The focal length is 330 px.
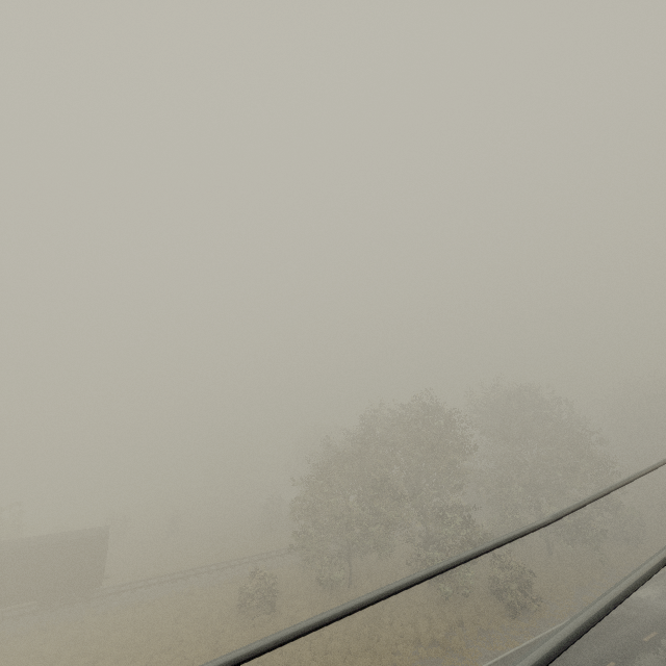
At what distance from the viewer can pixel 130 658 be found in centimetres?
1939

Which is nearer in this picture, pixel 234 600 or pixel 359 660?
pixel 359 660

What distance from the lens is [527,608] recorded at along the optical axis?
77.0 ft

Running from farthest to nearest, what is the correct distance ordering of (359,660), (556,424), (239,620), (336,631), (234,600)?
(556,424) > (234,600) > (239,620) > (336,631) > (359,660)

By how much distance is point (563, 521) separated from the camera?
94.6 ft

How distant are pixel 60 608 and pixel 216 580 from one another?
37.3ft

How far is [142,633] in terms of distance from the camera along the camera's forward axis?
73.3 feet

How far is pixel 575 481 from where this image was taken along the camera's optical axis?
99.9 ft

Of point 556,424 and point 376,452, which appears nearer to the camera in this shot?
point 376,452

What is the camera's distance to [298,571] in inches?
1216

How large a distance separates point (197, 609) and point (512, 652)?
21746mm

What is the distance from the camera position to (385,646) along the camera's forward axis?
20.1 meters

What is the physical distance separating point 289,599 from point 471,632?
1313 cm

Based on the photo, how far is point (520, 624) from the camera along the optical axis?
21109 mm

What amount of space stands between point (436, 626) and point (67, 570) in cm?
2747

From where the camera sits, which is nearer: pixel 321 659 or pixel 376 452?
pixel 321 659

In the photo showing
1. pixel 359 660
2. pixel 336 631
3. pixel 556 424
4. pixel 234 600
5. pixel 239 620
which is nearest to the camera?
pixel 359 660

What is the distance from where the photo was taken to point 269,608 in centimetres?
2398
